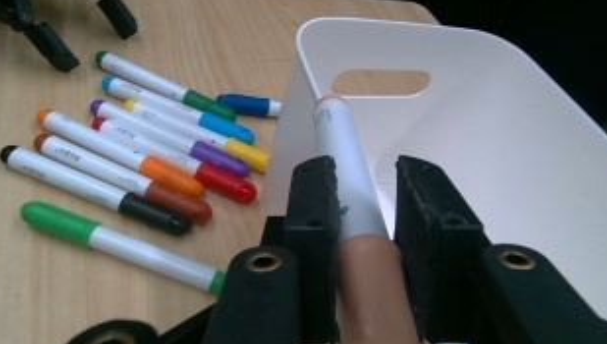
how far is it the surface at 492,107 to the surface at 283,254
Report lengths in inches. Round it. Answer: ~12 in
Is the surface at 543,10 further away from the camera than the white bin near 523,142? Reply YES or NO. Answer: YES
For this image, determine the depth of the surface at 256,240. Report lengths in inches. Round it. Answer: ~12 in
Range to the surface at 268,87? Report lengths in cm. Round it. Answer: ~43 cm
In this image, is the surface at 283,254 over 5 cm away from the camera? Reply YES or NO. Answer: YES
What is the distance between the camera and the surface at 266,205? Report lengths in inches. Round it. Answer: ~13 in
